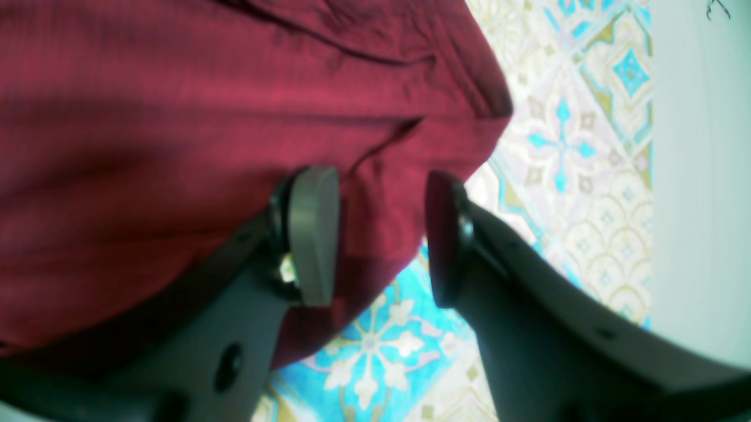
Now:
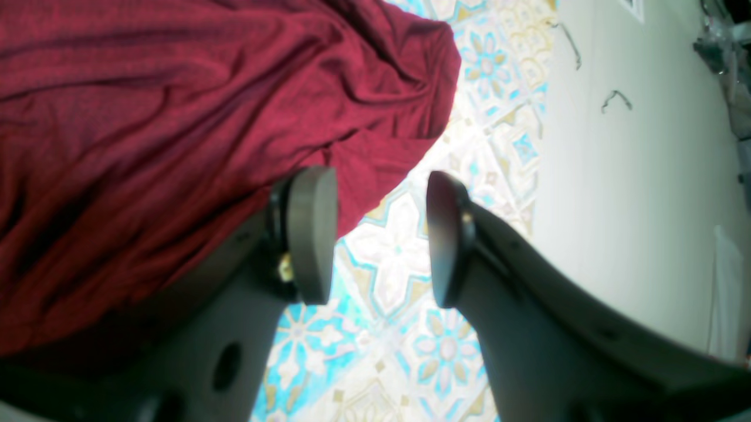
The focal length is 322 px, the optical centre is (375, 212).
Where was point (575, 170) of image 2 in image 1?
[701, 95]
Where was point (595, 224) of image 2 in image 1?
[732, 163]
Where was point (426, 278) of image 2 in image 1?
hidden
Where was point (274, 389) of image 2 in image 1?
[353, 410]
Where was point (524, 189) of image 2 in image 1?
[634, 130]
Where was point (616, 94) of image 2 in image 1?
out of view
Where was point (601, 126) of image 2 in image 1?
[730, 30]
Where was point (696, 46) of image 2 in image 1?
out of view
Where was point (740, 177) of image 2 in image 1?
out of view
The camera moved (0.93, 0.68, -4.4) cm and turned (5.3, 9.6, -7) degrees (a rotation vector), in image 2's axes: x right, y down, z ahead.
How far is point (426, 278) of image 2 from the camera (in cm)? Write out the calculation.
In image 1: hidden, so can't triangulate
Estimated depth ≈ 25.5 cm
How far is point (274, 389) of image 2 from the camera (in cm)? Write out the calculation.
In image 1: (353, 410)
Lens distortion: small
With the camera's turn undone = (353, 410) rotated by (-5.3, -9.6, 7) degrees = (266, 453)
Disparity in y = 453 - 389 = 64 px
Pixels from centre = 453 - 212 = 241 px
Depth = (focal length · move down - pixels from centre · move ahead) / disparity = (322 · 0.68 - 241 · (-4.4)) / 64 = (218.96 - (-1060.4)) / 64 = 1279.36 / 64 = 20.0 cm
